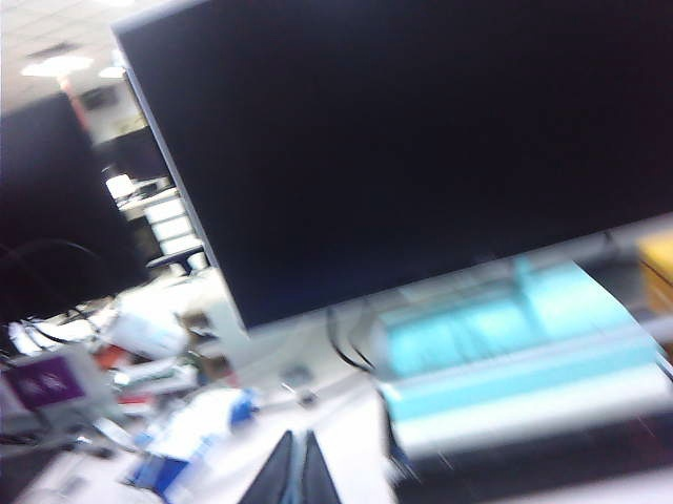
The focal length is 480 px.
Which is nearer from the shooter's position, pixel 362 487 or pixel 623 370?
pixel 623 370

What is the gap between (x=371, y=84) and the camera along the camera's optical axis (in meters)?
0.43

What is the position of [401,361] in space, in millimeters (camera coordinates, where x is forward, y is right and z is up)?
(519, 64, -121)

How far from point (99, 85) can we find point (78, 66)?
8.13 inches

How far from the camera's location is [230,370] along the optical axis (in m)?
0.78

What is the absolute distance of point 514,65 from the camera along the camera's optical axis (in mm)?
423

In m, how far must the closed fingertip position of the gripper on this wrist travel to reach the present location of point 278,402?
0.62

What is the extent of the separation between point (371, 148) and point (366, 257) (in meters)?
0.11

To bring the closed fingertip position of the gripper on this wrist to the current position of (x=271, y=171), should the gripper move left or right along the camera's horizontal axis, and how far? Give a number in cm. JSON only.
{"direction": "left", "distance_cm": 5.9}

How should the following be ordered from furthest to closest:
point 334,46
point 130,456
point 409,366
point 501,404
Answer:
point 130,456 > point 409,366 > point 501,404 > point 334,46

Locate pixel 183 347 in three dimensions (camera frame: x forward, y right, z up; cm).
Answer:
(83.5, -27.7, -16.8)

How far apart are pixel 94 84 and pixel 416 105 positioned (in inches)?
171.37

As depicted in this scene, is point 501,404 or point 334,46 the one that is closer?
point 334,46

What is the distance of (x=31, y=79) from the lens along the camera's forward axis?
13.002 feet

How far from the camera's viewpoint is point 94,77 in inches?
157.23

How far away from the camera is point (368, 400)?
2.098 ft

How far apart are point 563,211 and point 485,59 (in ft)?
0.54

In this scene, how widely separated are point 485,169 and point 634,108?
0.14 m

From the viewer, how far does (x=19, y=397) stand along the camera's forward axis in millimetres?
742

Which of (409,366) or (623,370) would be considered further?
(409,366)

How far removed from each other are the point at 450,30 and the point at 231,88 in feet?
0.66

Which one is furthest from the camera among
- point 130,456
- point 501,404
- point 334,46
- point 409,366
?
point 130,456

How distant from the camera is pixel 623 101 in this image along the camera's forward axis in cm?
43.0

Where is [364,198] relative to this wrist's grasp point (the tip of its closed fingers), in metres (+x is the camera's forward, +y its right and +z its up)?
(0.368, 0.030, 0.087)

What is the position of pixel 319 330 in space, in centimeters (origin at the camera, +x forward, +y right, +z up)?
(70.2, -3.4, -11.8)

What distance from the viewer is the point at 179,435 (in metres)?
0.66

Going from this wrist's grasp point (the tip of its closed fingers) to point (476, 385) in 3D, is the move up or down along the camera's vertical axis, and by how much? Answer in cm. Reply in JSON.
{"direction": "down", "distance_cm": 9.2}
